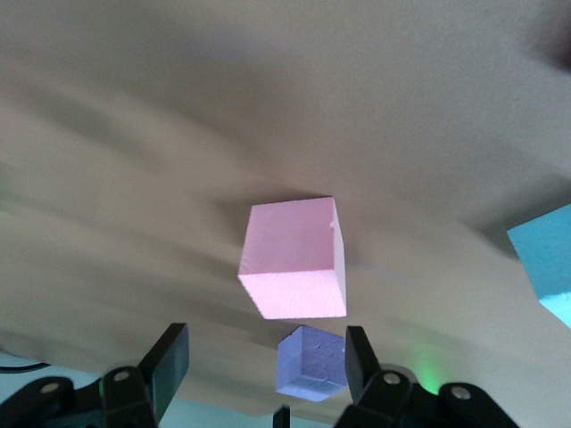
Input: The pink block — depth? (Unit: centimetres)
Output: Depth: 20.5 centimeters.
